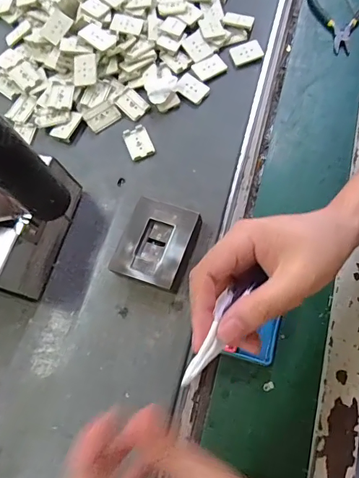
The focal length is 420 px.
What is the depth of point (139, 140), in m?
0.476
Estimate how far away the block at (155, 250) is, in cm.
42.3
